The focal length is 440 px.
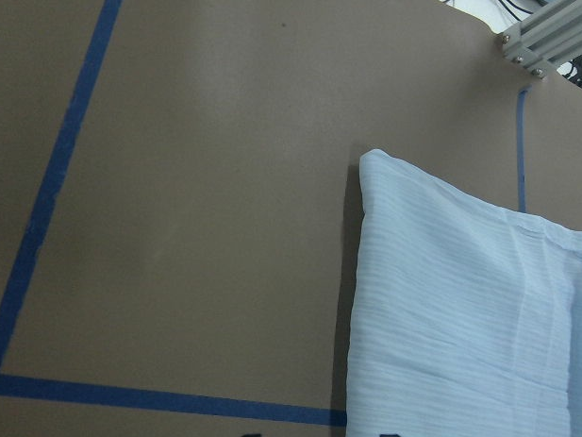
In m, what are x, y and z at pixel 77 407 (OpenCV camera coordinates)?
(-0.111, 0.099, 0.228)

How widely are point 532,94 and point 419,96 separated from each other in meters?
0.174

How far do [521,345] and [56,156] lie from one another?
391mm

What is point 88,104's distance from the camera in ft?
0.876

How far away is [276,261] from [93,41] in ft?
0.604

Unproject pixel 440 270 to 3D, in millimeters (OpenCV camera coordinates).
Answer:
(124, 43, 362)

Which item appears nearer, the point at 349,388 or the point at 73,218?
the point at 73,218

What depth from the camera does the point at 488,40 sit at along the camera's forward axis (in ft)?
1.553

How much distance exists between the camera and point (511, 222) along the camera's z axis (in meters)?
0.419

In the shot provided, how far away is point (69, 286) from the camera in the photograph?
23.9cm

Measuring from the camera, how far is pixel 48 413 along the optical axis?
0.221 meters

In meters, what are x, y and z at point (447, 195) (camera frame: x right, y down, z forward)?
(0.138, -0.020, 0.388)

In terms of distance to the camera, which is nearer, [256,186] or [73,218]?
[73,218]

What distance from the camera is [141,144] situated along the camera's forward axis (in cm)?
27.6

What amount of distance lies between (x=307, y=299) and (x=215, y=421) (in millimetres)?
96

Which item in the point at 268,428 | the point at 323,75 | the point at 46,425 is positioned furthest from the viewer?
the point at 323,75

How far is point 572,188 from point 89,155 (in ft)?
1.584

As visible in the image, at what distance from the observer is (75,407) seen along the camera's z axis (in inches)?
8.94

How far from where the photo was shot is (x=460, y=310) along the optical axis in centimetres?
36.0

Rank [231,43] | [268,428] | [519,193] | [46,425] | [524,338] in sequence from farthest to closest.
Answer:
[519,193]
[524,338]
[231,43]
[268,428]
[46,425]

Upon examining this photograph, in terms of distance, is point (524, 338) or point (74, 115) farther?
point (524, 338)

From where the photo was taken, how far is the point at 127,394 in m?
0.240

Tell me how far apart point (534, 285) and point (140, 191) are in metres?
0.361
